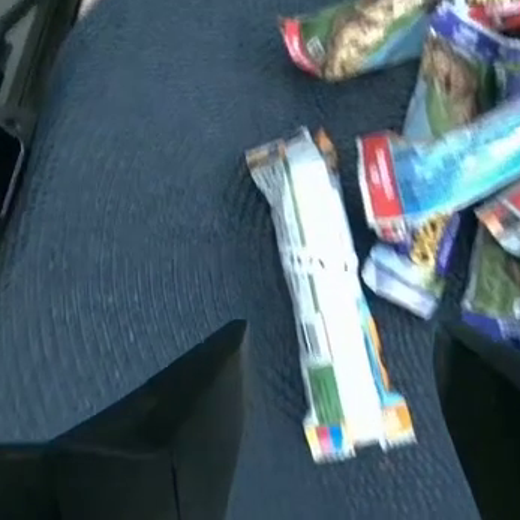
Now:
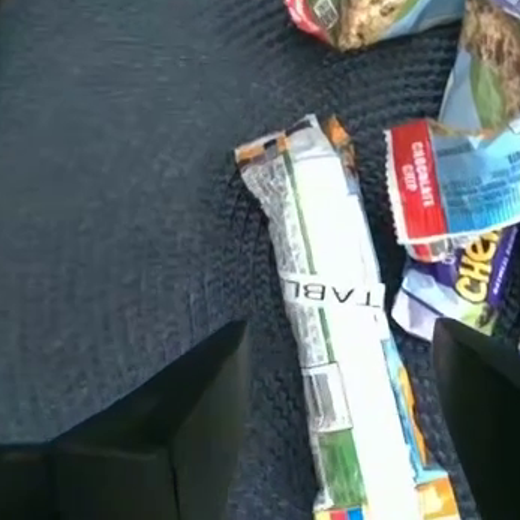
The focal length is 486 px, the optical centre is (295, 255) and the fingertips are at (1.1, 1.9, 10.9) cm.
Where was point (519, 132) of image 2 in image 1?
[450, 143]
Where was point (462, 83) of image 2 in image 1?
[420, 104]
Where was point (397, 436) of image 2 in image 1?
[367, 371]
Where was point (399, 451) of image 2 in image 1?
[368, 382]
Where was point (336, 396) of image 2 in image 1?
[321, 340]
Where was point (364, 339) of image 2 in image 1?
[343, 299]
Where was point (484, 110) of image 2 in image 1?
[435, 124]
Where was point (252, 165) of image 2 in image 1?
[259, 166]
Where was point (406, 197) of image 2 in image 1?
[373, 189]
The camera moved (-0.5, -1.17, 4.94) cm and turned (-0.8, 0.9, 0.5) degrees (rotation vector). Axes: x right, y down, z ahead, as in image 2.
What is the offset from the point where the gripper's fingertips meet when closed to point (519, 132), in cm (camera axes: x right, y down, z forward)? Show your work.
Match in image 1: (450, 143)
Lens distortion: small
Corrected for the turn = (450, 143) rotated by (0.8, -0.9, -0.5) degrees = (441, 135)
Shift in x = 441 − 519 = -78 px
Pixels from centre = 441 − 295 = 146 px
Depth = (focal length × move right − pixels from centre × move ahead) ÷ shift = (486 × (-0.5) − 146 × 4.94) ÷ (-78) = (-243 − 721.24) ÷ (-78) = -964.24 ÷ (-78) = 12.4 cm
Right of the camera = (x − centre x) × depth ÷ focal length = (519 − 295) × 12.4 ÷ 486 = 5.7 cm
Down from the camera = (y − centre y) × depth ÷ focal length = (132 − 255) × 12.4 ÷ 486 = -3.1 cm
From the fingertips = (right, down, depth) − fingertips = (5.7, -3.1, 12.4) − (1.1, 1.9, 10.9) = (4.6, -5.0, 1.5) cm
If I closed now, would that point be between the fingertips? no
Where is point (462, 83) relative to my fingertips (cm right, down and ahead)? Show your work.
Match in image 1: (420, 104)
Lens distortion: small
Corrected for the turn = (420, 104) rotated by (0.8, -0.9, -0.5) degrees = (411, 96)
Shift in x = 411 − 462 = -51 px
Pixels from centre = 411 − 295 = 116 px
Depth = (focal length × move right − pixels from centre × move ahead) ÷ shift = (486 × (-0.5) − 116 × 4.94) ÷ (-51) = (-243 − 573.04) ÷ (-51) = -816.04 ÷ (-51) = 16.0 cm
Right of the camera = (x − centre x) × depth ÷ focal length = (462 − 295) × 16.0 ÷ 486 = 5.5 cm
Down from the camera = (y − centre y) × depth ÷ focal length = (83 − 255) × 16.0 ÷ 486 = -5.7 cm
From the fingertips = (right, down, depth) − fingertips = (5.5, -5.7, 16.0) − (1.1, 1.9, 10.9) = (4.4, -7.6, 5.1) cm
If I closed now, would that point be between the fingertips? no
